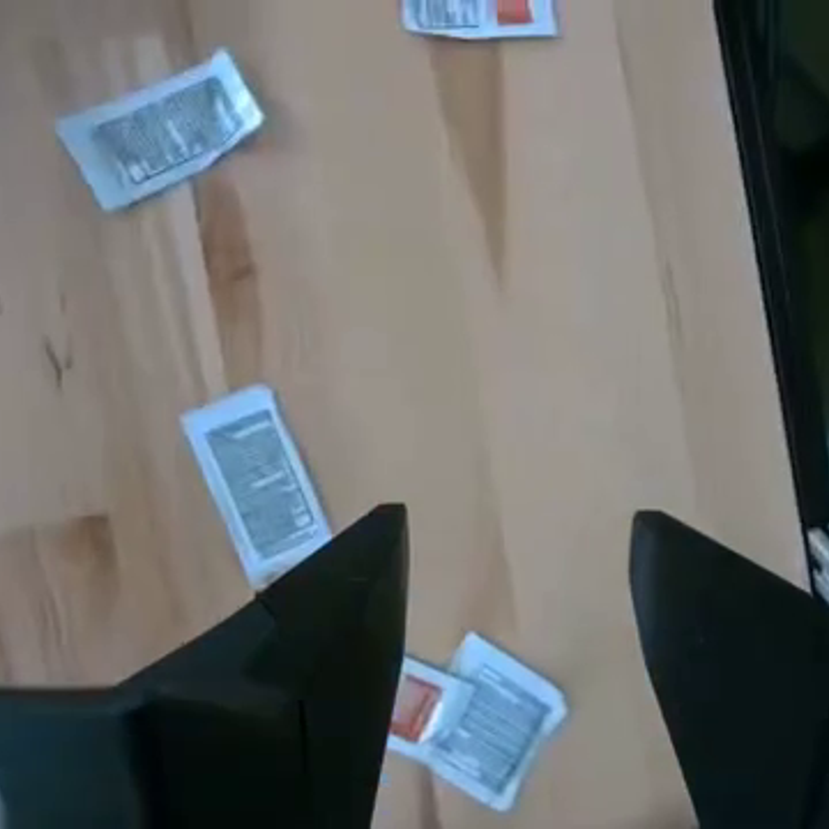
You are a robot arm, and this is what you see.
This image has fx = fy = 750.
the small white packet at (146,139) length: 6.0 centimeters
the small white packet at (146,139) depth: 24.5 centimeters
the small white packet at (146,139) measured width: 3.1 centimeters
